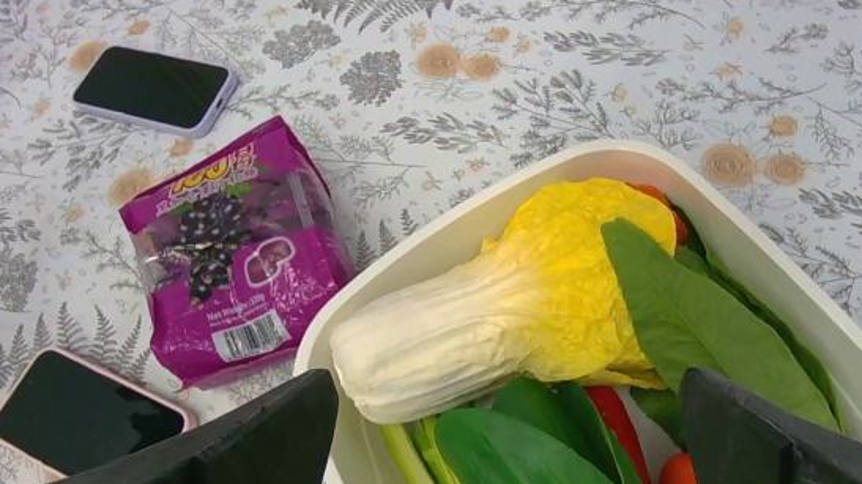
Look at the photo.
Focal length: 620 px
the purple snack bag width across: 14 centimeters
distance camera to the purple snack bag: 40 centimeters
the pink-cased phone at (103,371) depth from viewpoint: 45 centimeters
